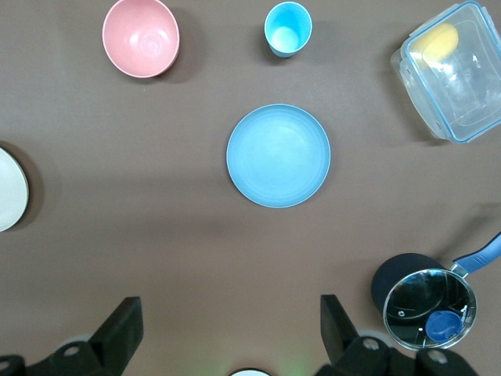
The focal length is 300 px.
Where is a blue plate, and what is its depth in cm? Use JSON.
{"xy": [278, 155], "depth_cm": 60.8}
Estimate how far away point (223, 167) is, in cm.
61.8
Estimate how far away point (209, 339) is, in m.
0.69
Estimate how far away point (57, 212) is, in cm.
65.3
